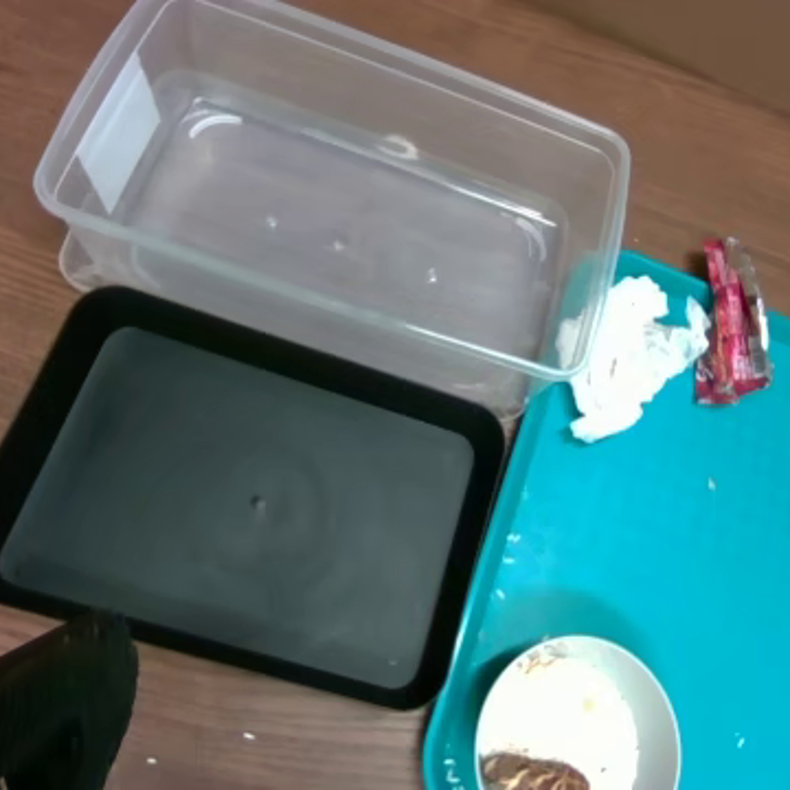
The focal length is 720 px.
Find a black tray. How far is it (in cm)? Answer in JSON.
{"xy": [235, 492], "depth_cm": 43.3}
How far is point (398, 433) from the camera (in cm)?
46.8
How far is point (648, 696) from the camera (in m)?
0.420
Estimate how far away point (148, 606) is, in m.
0.402
